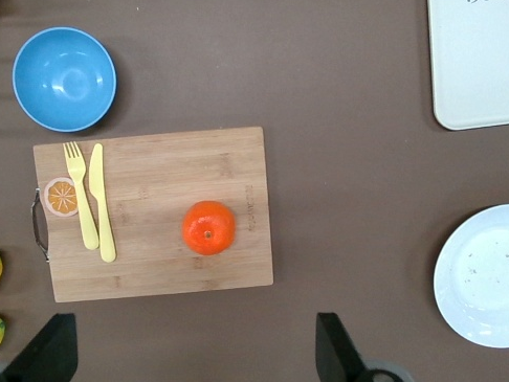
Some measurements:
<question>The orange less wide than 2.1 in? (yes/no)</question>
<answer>no</answer>
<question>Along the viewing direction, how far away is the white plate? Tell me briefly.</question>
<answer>From the viewpoint of this photo, the white plate is 24.3 in away.</answer>
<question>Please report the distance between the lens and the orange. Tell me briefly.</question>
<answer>The z-distance from the camera to the orange is 21.1 in.</answer>
